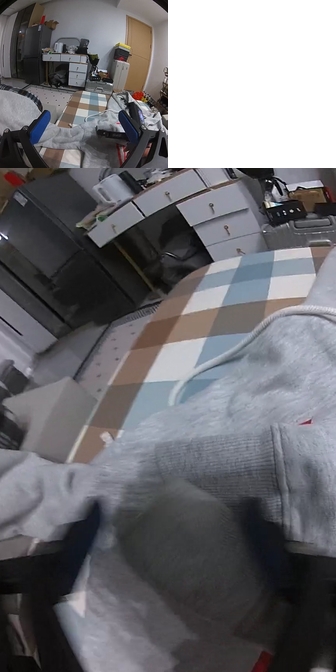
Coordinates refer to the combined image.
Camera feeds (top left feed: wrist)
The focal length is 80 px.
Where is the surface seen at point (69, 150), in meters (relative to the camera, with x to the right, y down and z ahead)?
(-0.046, 0.211, 0.186)

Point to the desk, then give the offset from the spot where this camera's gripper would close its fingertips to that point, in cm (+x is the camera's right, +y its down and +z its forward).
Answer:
[71,55], offset (-22.2, -54.9, 121.9)

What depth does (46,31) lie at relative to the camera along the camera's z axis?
1326mm

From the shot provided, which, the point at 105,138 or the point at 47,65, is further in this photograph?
the point at 47,65

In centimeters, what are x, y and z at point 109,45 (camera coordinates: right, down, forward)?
(57.7, -90.0, 164.4)

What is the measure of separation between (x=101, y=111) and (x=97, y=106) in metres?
0.052

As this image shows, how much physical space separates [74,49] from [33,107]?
1.434 meters

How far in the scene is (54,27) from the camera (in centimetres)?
149.3

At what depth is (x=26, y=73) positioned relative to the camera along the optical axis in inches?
57.99

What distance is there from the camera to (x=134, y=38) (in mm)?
1481

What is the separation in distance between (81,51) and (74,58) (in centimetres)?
19.2

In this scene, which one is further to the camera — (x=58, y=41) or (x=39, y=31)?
(x=58, y=41)

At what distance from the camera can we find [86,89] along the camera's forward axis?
1.319m

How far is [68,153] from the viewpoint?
175mm

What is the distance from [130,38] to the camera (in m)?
1.493

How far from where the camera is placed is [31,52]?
130.4cm

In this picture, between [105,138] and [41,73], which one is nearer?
[105,138]

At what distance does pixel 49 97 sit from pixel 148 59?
99.79 inches
